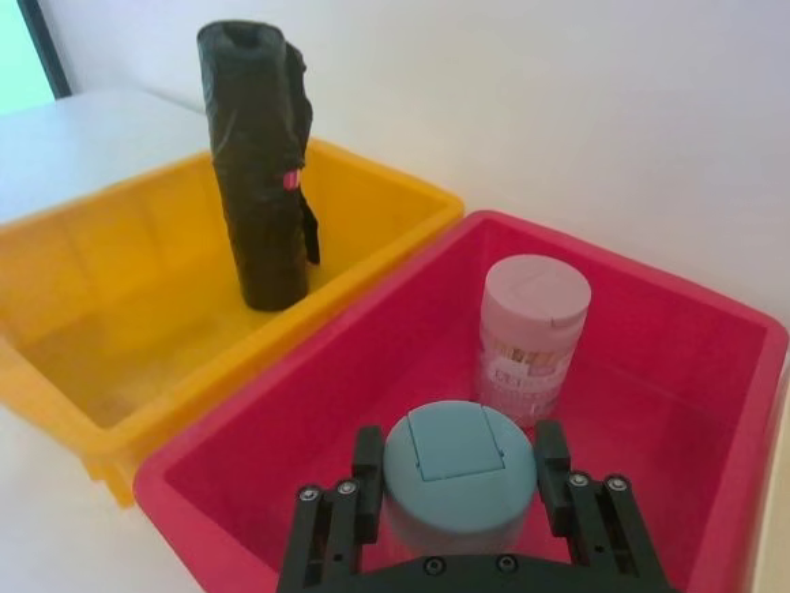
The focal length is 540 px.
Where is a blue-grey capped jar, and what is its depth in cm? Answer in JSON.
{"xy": [458, 481], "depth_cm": 15.9}
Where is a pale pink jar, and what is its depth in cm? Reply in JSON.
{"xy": [533, 341], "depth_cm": 24.0}
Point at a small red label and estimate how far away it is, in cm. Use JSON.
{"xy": [289, 183], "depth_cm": 29.4}
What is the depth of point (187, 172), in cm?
34.9
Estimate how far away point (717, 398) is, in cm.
28.8
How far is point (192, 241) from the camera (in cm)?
36.9
